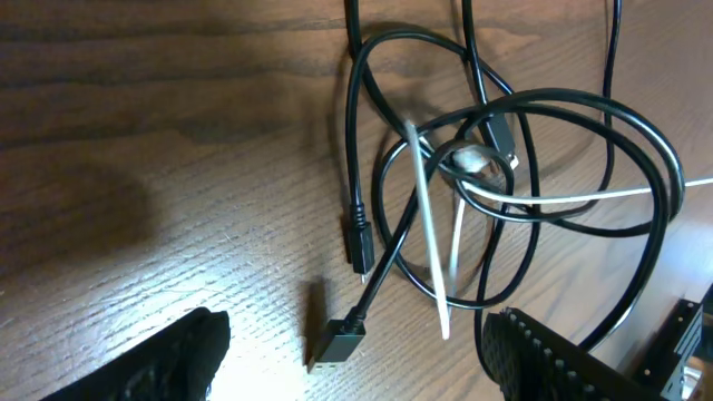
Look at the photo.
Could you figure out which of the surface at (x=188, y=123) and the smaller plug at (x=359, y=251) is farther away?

the smaller plug at (x=359, y=251)

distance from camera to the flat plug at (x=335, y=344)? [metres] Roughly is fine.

0.15 m

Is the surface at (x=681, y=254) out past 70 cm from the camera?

no

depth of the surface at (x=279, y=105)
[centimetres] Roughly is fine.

14 cm

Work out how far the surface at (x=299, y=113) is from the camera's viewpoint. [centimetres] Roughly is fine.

14 cm

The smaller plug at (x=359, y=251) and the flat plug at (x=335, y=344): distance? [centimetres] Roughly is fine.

4 cm

